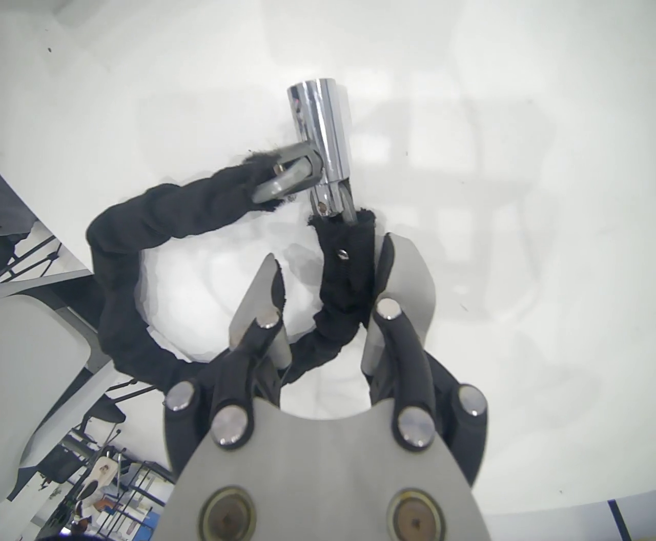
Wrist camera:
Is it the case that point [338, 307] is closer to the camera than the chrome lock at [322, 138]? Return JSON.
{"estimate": false}
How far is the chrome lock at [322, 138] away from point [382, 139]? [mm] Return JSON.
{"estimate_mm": 26}
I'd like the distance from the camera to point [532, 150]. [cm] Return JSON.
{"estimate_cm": 8.9}
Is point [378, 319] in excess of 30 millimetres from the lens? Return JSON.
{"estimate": true}
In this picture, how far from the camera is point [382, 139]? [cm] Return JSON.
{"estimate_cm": 9.8}
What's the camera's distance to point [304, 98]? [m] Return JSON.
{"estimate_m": 0.084}
